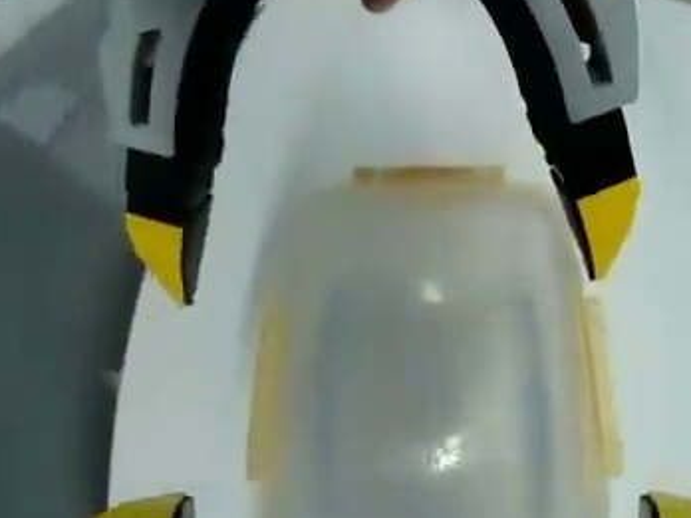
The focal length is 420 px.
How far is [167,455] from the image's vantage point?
0.202 meters

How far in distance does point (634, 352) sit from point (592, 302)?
0.121ft

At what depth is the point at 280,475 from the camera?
0.187 meters

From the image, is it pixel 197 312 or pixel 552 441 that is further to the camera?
pixel 197 312

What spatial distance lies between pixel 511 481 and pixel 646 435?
7.7 centimetres

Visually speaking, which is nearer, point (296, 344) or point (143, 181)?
point (143, 181)

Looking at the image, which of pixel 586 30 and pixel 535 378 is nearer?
pixel 586 30

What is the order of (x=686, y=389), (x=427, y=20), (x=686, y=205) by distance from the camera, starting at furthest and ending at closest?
(x=427, y=20), (x=686, y=205), (x=686, y=389)

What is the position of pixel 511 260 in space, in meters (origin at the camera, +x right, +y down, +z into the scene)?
(0.093, 0.000, 0.224)

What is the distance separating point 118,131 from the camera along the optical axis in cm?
9.2

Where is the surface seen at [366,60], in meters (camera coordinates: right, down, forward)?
(0.013, -0.179, 0.349)

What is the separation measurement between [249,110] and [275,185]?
9.9 centimetres

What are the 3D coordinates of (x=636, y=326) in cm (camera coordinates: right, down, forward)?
(15.8, 3.4, 18.9)

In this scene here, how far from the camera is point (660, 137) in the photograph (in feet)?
0.846

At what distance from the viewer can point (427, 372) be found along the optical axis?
200mm

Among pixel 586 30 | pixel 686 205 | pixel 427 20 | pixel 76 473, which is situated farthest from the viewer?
pixel 427 20

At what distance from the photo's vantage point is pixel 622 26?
7.1 cm

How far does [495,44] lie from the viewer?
1.121ft

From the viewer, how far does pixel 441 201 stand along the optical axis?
252 millimetres

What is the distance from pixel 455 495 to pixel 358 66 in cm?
33.3

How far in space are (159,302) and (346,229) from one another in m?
0.128

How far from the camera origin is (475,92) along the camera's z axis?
0.304 meters

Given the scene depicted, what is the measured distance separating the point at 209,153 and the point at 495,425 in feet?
0.554
